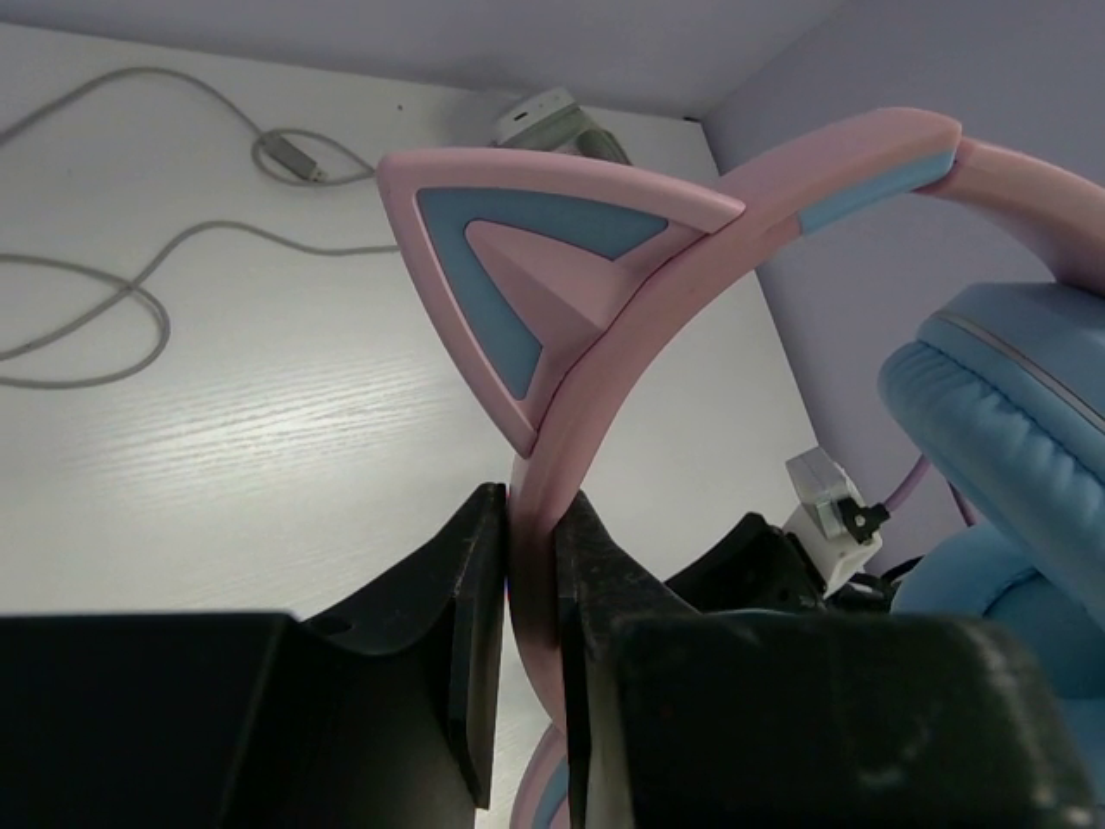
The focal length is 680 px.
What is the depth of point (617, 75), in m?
0.78
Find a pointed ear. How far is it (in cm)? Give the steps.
Position in the image: (527, 246)
Edges: (429, 150), (615, 315)
Size in pixels = √((615 - 429)² + (315 - 150)²) = 249 px
Real size ≈ 4.0 cm
Depth = focal length × real size / size in pixels = 680 × 4.0 / 249 = 10.9 cm
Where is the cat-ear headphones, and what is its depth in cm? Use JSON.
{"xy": [558, 266], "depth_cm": 11.2}
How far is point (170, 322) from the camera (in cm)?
46.5
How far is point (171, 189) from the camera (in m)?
0.49
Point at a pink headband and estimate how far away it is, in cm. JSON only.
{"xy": [599, 315], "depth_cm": 11.4}
